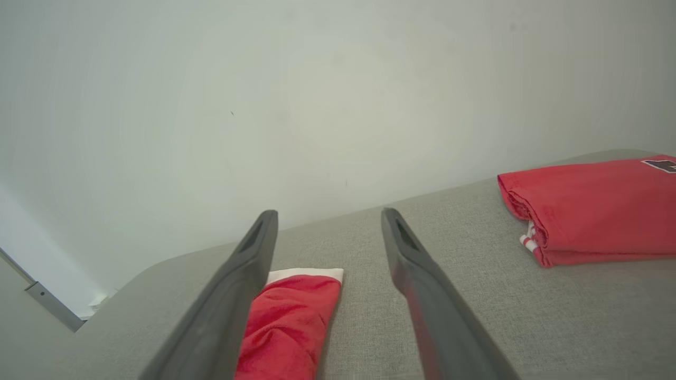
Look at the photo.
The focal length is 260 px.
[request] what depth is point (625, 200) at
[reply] The depth of point (625, 200) is 0.232 meters.
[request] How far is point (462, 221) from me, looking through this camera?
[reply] Point (462, 221) has a depth from the camera of 0.343 meters.
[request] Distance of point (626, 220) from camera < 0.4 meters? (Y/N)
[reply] Y.
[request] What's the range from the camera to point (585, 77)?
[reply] Seen from the camera, point (585, 77) lies at a depth of 0.453 meters.
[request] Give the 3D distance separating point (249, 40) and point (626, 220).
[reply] The Euclidean distance from point (249, 40) to point (626, 220) measures 0.637 meters.
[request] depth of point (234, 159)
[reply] Looking through the camera, point (234, 159) is about 0.649 meters away.
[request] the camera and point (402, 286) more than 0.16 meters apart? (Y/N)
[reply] N.
